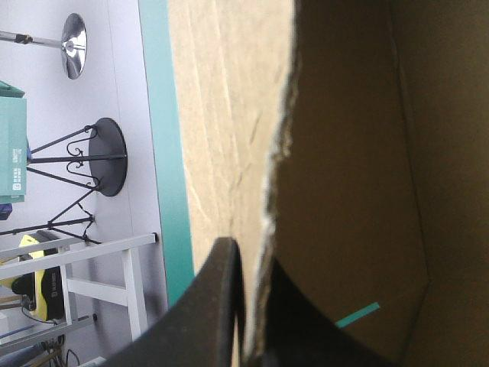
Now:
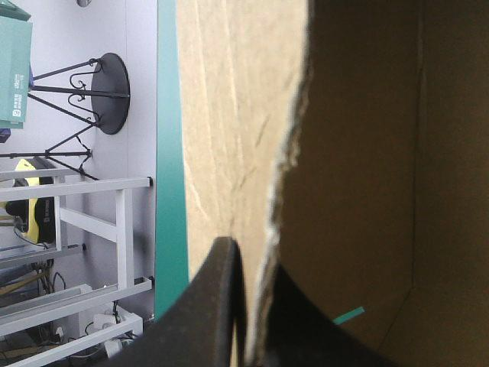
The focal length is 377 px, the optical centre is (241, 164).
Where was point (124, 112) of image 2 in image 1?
[122, 173]
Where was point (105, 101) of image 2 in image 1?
[103, 164]
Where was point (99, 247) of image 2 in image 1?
[111, 315]
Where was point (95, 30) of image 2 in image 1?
[88, 98]
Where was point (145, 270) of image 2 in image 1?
hidden
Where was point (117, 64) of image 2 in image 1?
[111, 127]
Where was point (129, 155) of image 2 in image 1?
[132, 214]
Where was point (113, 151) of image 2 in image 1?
[115, 212]
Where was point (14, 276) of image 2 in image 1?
[26, 359]
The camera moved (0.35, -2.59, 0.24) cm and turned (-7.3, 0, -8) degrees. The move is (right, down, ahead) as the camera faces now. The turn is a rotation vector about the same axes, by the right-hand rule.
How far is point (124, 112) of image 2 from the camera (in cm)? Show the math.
Match in image 1: (122, 173)
Lens distortion: small
Without the rotation = (122, 173) rotated by (7.3, 0, 8) degrees = (124, 108)
Disparity in y = 108 - 112 = -4 px, too small to triangulate
Estimated depth ≈ 182.1 cm
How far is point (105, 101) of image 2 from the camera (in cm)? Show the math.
Match in image 1: (103, 164)
Lens distortion: small
Without the rotation = (103, 164) rotated by (7.3, 0, 8) degrees = (106, 96)
Disparity in y = 96 - 101 = -5 px, too small to triangulate
Estimated depth ≈ 194.7 cm
